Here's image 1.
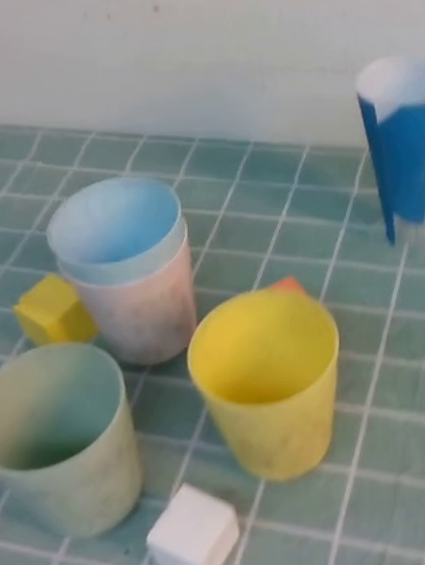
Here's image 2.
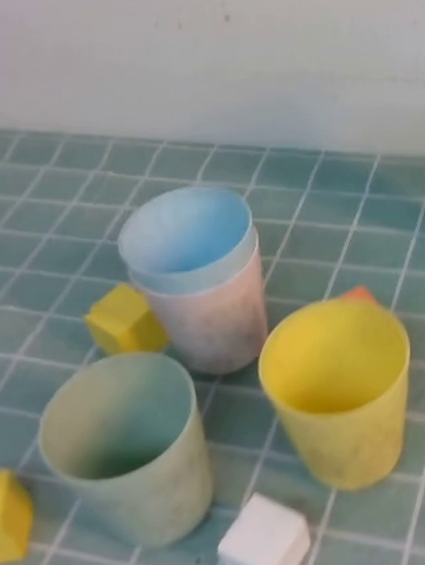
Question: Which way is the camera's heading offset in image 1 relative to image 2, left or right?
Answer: Right.

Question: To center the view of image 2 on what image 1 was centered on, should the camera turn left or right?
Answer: Right.

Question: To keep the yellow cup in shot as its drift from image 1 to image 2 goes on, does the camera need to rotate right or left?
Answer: Right.

